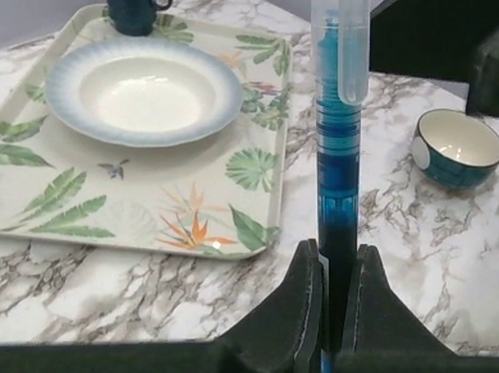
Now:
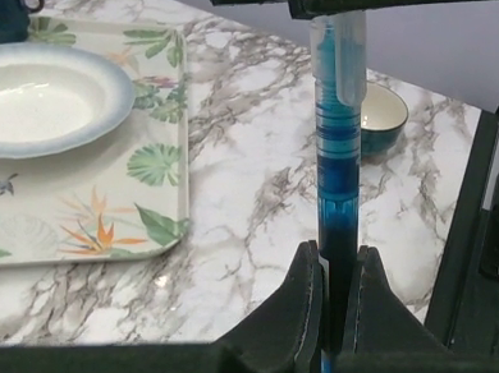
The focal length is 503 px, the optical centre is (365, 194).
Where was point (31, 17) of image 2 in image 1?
[158, 14]
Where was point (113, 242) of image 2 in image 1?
[205, 239]
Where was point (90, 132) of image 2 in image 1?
[199, 130]
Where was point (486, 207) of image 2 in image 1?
out of view
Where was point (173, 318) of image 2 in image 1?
hidden
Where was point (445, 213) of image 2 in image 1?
out of view
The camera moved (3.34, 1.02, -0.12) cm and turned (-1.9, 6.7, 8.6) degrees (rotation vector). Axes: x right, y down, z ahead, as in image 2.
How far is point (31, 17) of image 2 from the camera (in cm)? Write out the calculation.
Same point in image 1: (158, 14)
Lens distortion: too large to triangulate
Estimated depth: about 69.7 cm
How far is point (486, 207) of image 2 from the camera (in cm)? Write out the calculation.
Same point in image 1: out of view, so can't triangulate
Estimated depth: about 63.7 cm
